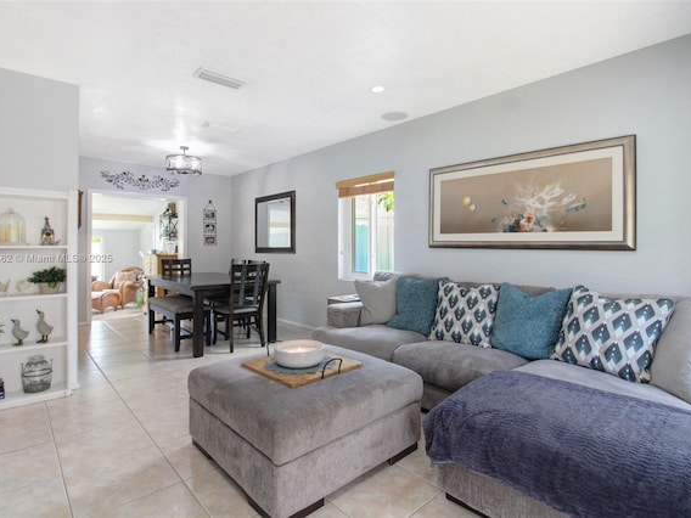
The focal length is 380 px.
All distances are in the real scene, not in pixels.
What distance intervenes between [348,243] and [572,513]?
372cm

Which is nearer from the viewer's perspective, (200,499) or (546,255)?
(200,499)

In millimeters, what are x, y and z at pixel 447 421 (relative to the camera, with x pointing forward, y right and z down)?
(1670, 443, 709)

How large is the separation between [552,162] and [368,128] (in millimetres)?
1956

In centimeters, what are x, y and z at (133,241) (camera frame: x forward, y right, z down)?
(944, -525, -44)

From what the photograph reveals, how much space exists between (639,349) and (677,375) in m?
0.25

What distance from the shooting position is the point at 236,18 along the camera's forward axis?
7.16 ft

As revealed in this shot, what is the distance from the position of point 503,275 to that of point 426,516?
2071mm

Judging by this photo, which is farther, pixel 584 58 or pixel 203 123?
pixel 203 123

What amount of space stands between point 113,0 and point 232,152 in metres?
3.25

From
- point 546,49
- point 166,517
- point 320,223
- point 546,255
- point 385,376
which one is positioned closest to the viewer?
point 166,517

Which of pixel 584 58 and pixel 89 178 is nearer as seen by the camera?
pixel 584 58

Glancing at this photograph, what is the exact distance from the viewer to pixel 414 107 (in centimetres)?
352

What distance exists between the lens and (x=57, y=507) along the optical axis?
1676 mm

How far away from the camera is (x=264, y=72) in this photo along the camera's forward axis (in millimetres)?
2849

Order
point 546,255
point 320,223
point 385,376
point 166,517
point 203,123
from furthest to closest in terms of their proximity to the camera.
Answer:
1. point 320,223
2. point 203,123
3. point 546,255
4. point 385,376
5. point 166,517

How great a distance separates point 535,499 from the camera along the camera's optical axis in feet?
4.56

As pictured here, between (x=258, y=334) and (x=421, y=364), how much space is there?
2.93 metres

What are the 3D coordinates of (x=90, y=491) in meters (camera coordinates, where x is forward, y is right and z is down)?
(1.78, -1.19, 1.08)

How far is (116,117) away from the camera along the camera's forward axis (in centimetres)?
386

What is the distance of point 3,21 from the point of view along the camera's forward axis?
7.34 ft

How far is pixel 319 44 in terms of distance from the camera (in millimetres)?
2453

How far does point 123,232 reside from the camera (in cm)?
932
